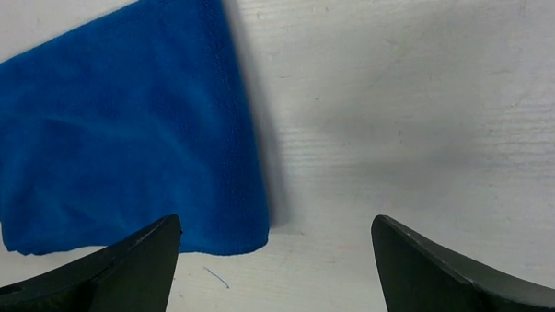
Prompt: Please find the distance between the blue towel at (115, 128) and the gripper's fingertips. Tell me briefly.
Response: The blue towel at (115, 128) lies roughly 13.7 cm from the fingertips.

